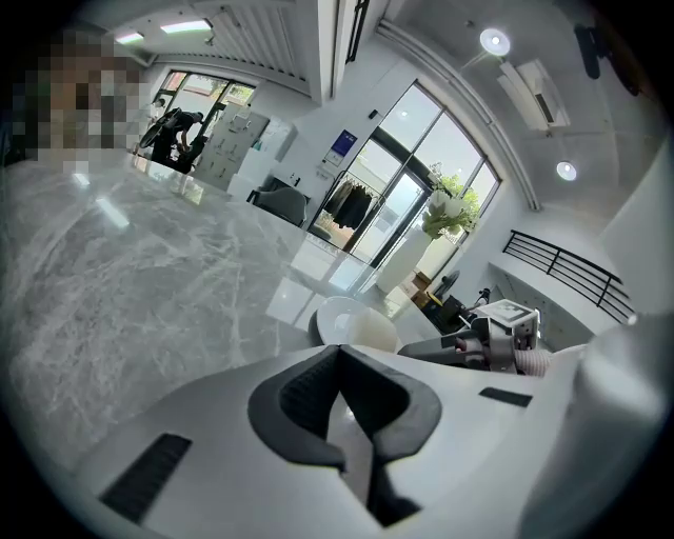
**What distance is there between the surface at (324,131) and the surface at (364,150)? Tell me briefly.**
Estimated: 0.87 metres.

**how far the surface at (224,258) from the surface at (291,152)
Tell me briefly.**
Estimated: 3.17 metres.

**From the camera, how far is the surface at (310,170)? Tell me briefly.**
2.61 metres.

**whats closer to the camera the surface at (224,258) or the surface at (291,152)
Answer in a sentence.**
I'd say the surface at (224,258).

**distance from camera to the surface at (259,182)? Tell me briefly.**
Somewhere near 2.21 metres.

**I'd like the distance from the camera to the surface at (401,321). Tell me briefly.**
Roughly 0.38 metres from the viewpoint.

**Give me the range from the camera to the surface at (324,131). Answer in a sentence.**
It's about 2.34 metres away.

